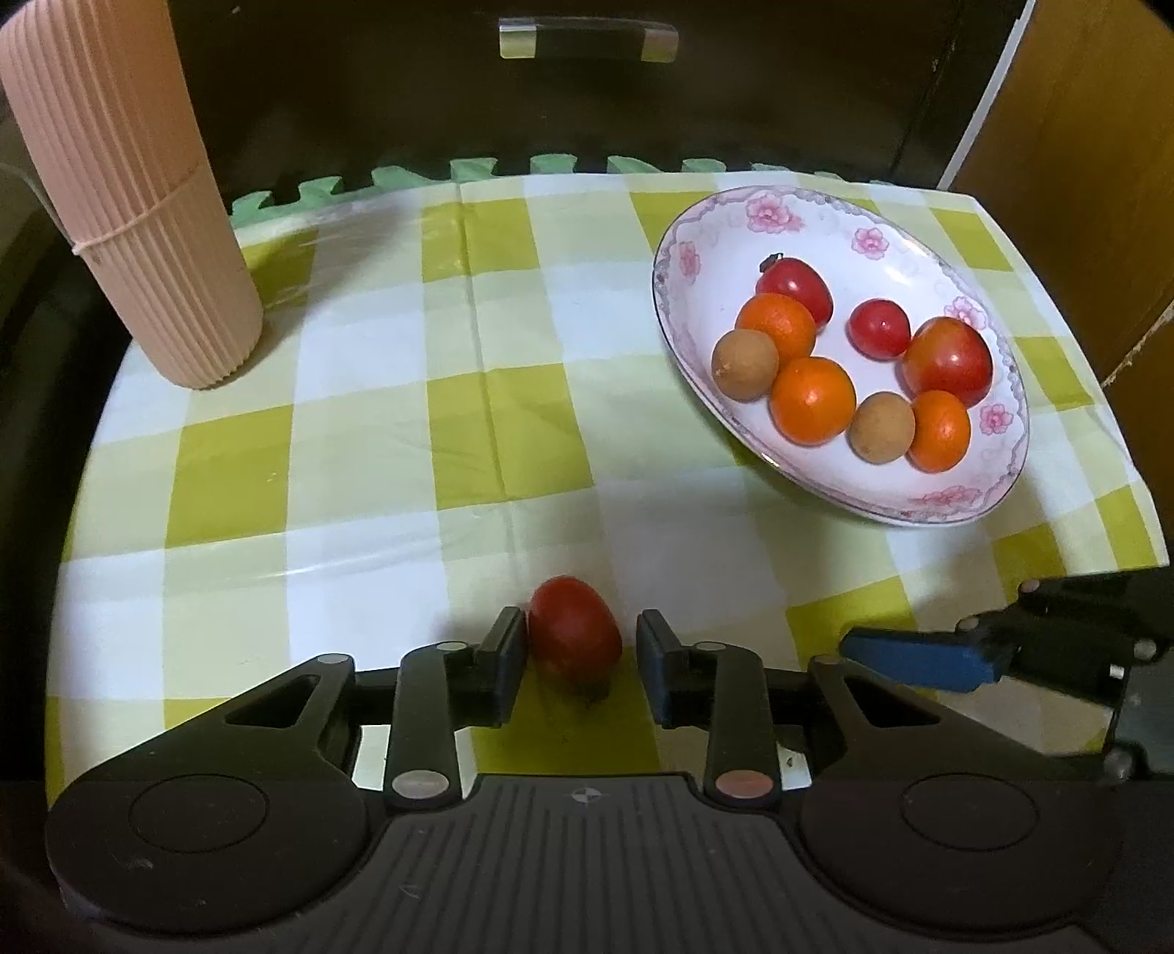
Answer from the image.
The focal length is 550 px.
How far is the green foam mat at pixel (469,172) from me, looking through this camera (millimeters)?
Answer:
Looks like 266 millimeters.
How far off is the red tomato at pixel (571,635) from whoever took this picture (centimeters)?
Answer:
I'd estimate 14.4 centimeters.
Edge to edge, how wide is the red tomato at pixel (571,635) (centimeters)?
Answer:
It measures about 3.2 centimeters.
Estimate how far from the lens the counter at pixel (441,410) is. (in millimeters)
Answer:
About 202 millimeters.
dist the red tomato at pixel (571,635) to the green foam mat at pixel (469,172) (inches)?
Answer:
I get 10.2 inches.
